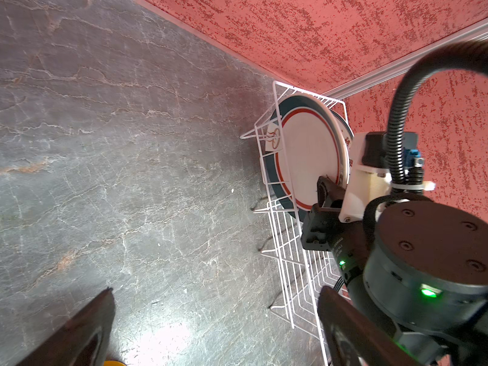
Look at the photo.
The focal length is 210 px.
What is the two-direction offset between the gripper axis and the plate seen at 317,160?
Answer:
16 centimeters to the right, then 3 centimeters down
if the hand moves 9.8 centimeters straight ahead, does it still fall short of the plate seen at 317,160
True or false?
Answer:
true
